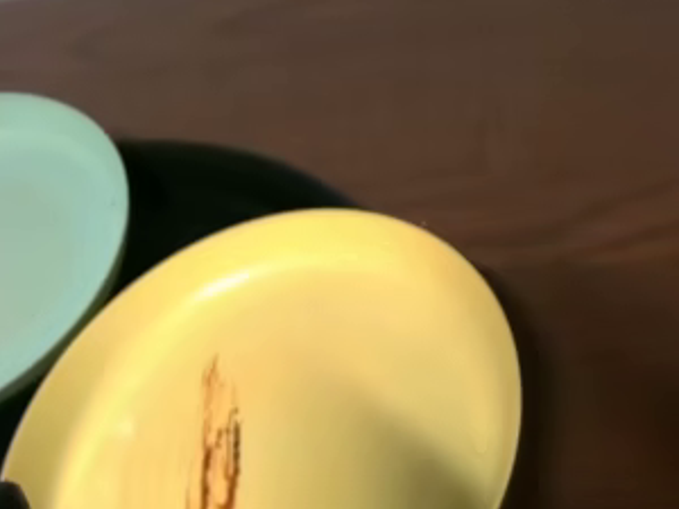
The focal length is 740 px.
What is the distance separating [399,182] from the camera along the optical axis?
354 mm

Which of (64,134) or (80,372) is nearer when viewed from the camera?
(80,372)

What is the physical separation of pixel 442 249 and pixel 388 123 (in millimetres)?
147

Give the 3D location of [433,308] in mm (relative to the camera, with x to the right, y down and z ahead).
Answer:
(33, 19, 256)

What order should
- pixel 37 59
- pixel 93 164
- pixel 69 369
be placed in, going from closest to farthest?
1. pixel 69 369
2. pixel 93 164
3. pixel 37 59

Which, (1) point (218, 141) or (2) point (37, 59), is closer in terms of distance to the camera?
(1) point (218, 141)

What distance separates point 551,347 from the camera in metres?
0.272

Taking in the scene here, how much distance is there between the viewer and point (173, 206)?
0.362 metres

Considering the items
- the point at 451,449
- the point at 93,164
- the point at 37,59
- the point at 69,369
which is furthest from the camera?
the point at 37,59

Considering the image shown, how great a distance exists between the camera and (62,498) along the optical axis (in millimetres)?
255

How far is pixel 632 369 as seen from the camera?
10.19 inches

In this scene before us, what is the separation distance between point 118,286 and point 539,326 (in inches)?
7.24

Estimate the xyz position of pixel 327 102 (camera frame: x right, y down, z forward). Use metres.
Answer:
(-0.006, -0.083, 0.410)

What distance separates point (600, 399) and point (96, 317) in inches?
7.59

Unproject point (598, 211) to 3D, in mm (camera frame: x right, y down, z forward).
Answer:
(114, -19, 316)

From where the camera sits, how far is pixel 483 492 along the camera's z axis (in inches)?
8.02

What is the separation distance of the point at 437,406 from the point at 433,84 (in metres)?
0.220

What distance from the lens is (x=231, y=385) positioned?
0.270 meters

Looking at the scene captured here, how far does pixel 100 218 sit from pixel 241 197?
0.064 m

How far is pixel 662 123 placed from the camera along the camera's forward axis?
1.140ft

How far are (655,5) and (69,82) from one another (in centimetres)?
36.0

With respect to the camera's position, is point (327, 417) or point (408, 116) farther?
point (408, 116)

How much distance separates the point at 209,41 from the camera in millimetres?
481
